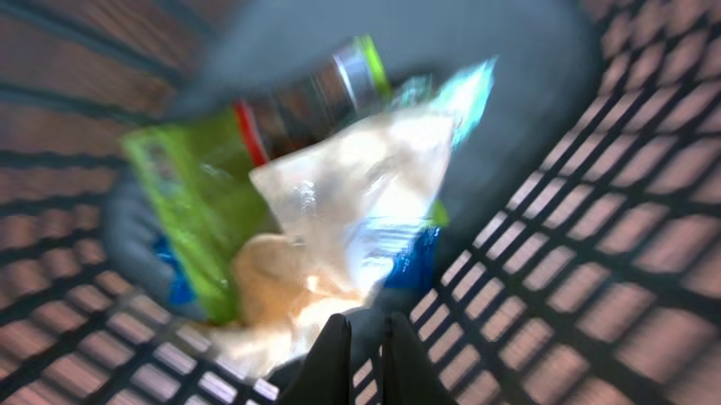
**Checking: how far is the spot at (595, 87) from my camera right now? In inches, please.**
Roughly 10 in from the viewpoint.

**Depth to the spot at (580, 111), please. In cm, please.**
I'd estimate 26 cm.

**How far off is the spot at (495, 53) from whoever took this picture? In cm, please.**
It's 27 cm away.

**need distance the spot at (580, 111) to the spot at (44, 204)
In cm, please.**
Around 36 cm.

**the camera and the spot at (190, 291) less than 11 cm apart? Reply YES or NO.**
NO

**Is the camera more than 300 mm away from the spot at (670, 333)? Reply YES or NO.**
NO

